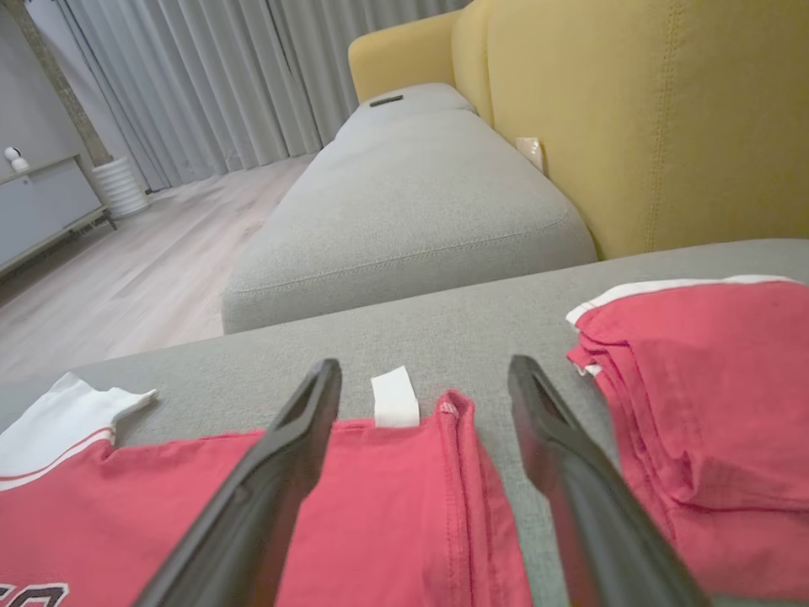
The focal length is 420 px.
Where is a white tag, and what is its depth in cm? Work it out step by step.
Location: (394, 396)
Opposite edges: (374, 400), (414, 395)
Size in the image = √((414 − 374)² + (400 − 395)²) = 40 px
Physical size ≈ 2.6 cm
Depth = focal length × physical size / size in the image = 420 × 2.6 / 40 = 27.3 cm
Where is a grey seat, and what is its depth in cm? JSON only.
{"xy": [402, 210], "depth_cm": 63.0}
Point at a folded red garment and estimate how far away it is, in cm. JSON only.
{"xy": [763, 405], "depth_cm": 16.9}
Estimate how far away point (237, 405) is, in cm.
29.4
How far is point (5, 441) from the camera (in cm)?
32.6
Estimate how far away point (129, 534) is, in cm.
21.2
